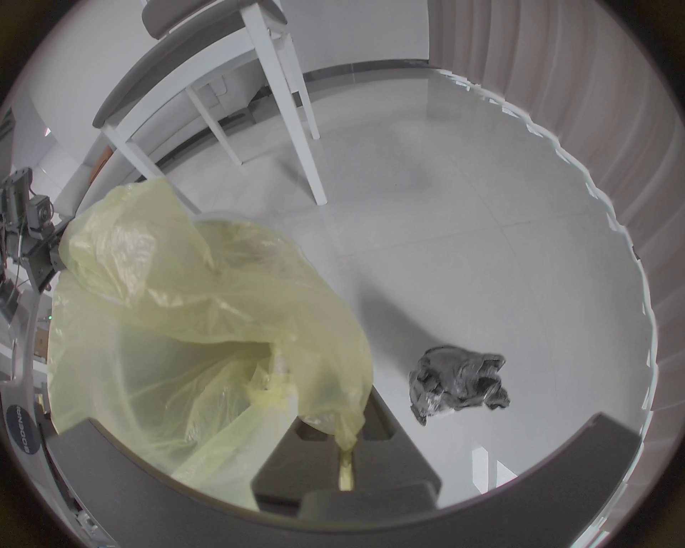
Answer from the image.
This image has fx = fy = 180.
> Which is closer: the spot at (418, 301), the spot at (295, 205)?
spot at (418, 301)
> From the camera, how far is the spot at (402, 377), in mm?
269
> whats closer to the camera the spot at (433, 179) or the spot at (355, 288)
spot at (355, 288)
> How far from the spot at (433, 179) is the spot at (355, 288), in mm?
355
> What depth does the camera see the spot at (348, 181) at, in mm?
460
